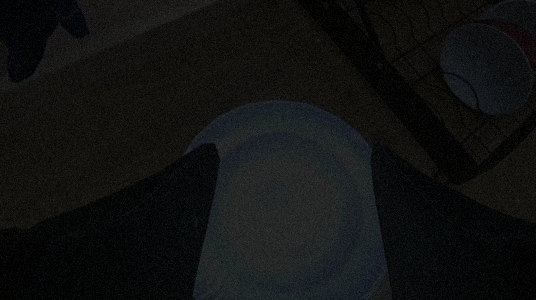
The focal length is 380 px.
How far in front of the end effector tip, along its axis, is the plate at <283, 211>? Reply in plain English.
About 0.066 metres along the axis.

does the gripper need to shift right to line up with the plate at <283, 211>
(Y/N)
N

